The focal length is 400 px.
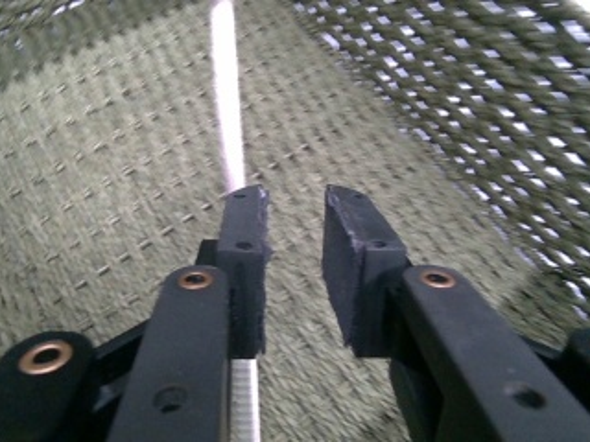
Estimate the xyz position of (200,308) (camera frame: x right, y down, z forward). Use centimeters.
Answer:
(-1.6, 1.5, 6.7)

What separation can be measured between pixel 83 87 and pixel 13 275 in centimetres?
12.9

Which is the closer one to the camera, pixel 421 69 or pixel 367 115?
pixel 421 69

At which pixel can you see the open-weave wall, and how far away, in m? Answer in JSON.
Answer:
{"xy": [506, 120], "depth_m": 0.215}

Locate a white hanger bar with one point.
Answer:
(227, 100)

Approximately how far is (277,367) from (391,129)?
0.552 feet

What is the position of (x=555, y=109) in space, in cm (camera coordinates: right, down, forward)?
(12.1, -5.2, 19.3)

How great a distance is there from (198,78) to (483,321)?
25.2 cm

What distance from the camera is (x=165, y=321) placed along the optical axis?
2.52 inches

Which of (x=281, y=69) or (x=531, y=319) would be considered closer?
(x=531, y=319)

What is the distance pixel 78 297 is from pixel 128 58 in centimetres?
16.5

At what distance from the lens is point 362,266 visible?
0.083 meters

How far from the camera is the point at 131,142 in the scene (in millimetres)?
244

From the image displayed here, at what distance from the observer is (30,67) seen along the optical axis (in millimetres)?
255

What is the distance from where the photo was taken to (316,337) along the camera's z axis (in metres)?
0.216

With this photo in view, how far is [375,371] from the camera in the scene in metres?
0.214

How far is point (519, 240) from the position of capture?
25.0 centimetres

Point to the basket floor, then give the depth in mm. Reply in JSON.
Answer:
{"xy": [82, 194], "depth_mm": 228}

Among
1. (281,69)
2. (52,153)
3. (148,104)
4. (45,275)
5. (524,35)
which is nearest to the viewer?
(524,35)

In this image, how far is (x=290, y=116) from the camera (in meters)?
0.267
